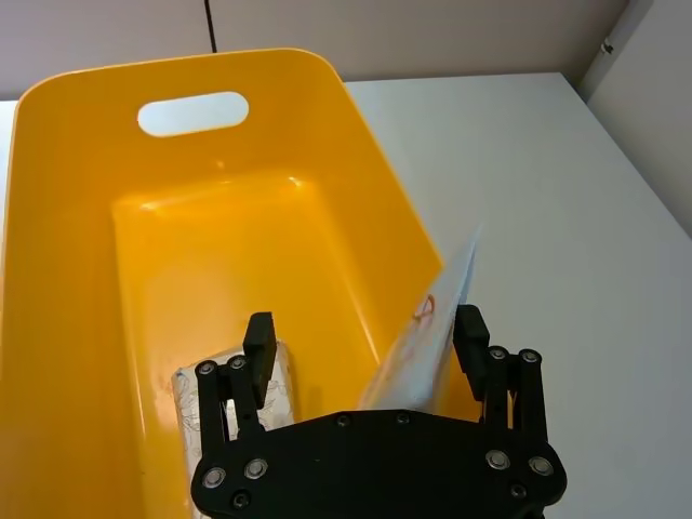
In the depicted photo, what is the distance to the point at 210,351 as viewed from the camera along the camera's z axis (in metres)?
0.29

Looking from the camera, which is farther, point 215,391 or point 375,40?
point 375,40

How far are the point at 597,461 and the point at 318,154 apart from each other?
31.0 centimetres

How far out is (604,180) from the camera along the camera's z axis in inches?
18.34

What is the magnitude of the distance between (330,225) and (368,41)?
24.1 centimetres

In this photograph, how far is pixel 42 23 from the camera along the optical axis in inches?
14.65

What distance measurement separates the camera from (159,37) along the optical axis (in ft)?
1.34

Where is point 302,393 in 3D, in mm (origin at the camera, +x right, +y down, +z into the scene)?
(-31, 91, 289)

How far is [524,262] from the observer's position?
0.39 m

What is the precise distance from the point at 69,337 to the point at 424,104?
16.61 inches

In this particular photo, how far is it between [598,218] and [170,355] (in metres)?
0.42

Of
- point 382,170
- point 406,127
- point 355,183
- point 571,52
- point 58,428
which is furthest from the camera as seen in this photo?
point 571,52

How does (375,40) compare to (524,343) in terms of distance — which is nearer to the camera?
(524,343)

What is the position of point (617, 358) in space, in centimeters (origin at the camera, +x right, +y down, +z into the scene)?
(21.6, 8.0, 33.8)

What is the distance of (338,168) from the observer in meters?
0.33

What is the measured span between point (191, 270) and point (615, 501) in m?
0.34

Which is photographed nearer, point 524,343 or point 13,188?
point 13,188

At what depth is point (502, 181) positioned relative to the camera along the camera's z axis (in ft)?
1.47

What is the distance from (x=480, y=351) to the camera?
0.15 metres

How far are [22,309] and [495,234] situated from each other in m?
0.36

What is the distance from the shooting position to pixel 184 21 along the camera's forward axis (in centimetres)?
40.2

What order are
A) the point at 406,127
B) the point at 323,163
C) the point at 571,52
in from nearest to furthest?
the point at 323,163 < the point at 406,127 < the point at 571,52

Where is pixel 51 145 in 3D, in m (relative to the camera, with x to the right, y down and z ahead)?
(-0.191, -0.073, 0.271)
